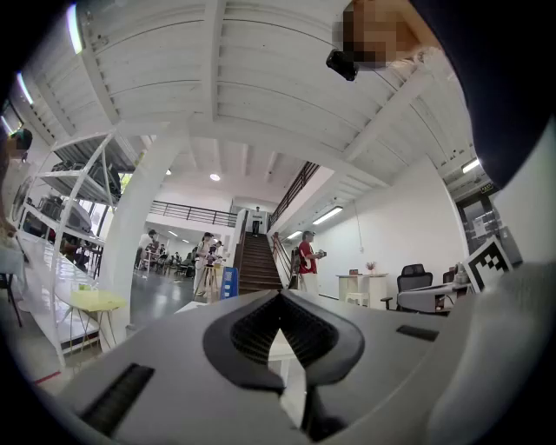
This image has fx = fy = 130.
Q1. How far apart are the spot at pixel 279,131 and the spot at pixel 212,147 in real space, point to point (m)?
A1. Estimated: 5.84 metres.

Q2. Can you tell how far the spot at pixel 191,126 is from the camera (m)?
A2. About 1.35 metres.

Q3. Report the point-to-point distance between the spot at pixel 360,264 and the spot at pixel 321,282. Use m.
A3. They're about 1.67 metres apart.

Q4. Depth to the spot at pixel 360,264, please. Use m.
A4. Approximately 2.65 metres.

Q5. Which of the spot at pixel 279,131 and the spot at pixel 234,286 is at the greater distance from the camera?
A5. That's the spot at pixel 279,131.

Q6. the spot at pixel 212,147 vs the spot at pixel 321,282, which is further away
A6. The spot at pixel 212,147 is further away.

Q7. Straight-line distance, the spot at pixel 380,127 to the spot at pixel 191,126 (m)?
A7. It's about 2.48 metres.

Q8. What depth would a depth sensor at the camera report for the spot at pixel 380,127 (m)?
A8. I'd say 1.20 metres.

